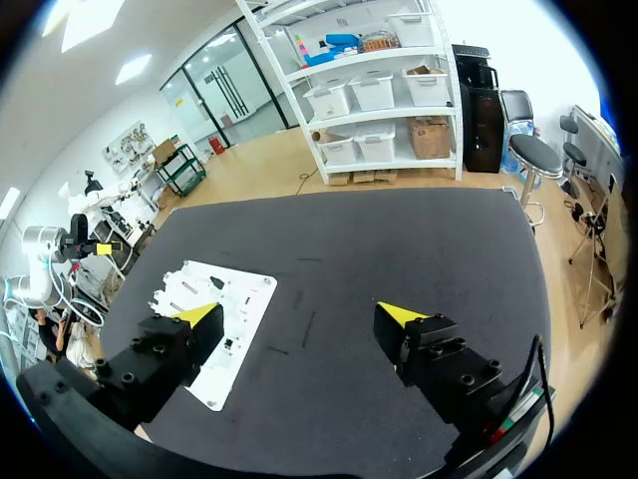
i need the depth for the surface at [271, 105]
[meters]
The surface at [271, 105] sits about 2.854 m away.

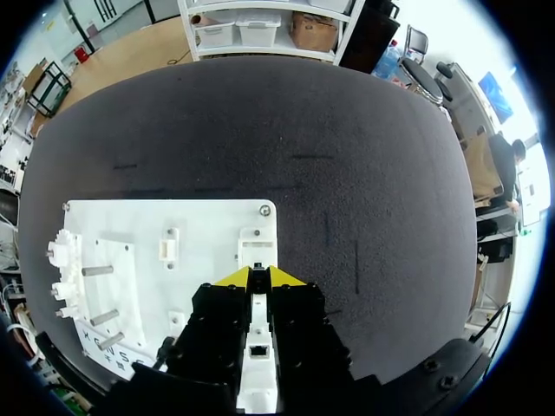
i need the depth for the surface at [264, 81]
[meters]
The surface at [264, 81] sits about 0.202 m away.

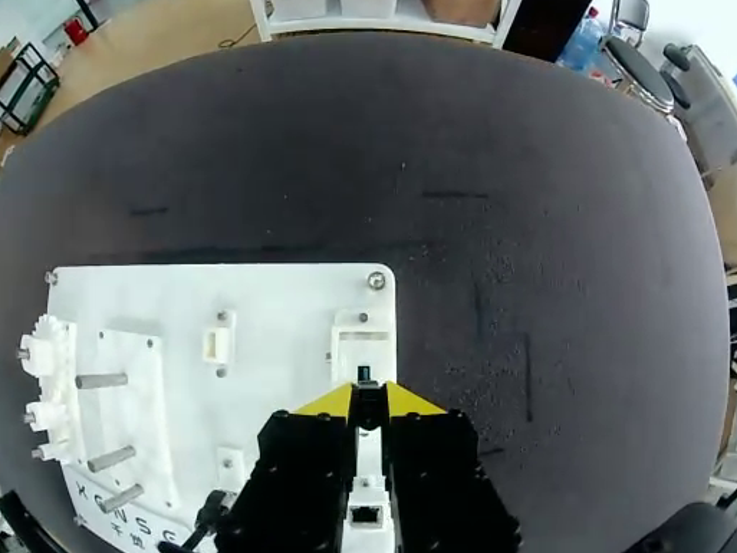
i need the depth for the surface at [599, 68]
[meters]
The surface at [599, 68] sits about 0.864 m away.

